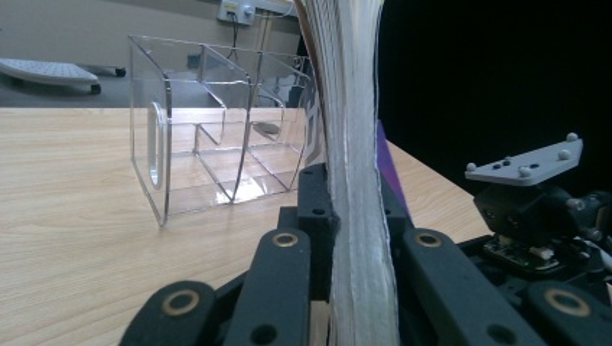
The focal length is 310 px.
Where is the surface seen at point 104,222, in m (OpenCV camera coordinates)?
(-0.184, 0.045, 0.284)

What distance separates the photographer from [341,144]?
0.08 meters

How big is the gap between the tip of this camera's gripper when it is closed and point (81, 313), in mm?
213

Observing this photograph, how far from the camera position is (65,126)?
15.52 inches

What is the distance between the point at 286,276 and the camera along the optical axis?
2.40 inches

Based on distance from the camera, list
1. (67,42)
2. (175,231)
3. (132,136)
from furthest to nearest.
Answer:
(67,42)
(132,136)
(175,231)

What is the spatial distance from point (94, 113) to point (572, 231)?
53.4 centimetres

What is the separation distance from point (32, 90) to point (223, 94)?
171.0 cm

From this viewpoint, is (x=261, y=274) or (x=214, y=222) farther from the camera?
(x=214, y=222)

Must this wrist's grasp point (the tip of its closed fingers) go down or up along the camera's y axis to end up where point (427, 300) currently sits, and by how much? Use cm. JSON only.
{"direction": "down", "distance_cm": 1.7}

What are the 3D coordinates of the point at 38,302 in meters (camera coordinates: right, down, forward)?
(-0.184, 0.088, 0.213)

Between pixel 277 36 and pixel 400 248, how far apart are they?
1.70 metres

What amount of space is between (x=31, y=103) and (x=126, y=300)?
1.70 meters

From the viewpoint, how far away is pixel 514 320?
49mm

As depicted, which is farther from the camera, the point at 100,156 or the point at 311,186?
the point at 100,156

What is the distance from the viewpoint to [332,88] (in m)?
0.08

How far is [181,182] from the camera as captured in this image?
1.184 feet

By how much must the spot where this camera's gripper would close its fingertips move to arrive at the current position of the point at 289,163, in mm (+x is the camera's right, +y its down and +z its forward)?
(-35, -22, 351)

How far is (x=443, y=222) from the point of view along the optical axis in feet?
1.46

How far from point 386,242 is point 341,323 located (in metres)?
0.02

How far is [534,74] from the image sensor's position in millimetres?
786

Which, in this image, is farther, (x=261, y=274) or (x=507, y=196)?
(x=507, y=196)

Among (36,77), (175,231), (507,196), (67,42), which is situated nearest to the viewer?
(507,196)

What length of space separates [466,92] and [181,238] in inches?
35.84

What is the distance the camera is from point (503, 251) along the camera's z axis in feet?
0.65

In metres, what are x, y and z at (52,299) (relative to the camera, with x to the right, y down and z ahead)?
(-0.177, 0.088, 0.217)

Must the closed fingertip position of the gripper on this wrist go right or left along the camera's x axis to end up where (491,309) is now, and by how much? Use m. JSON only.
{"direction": "right", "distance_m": 0.021}
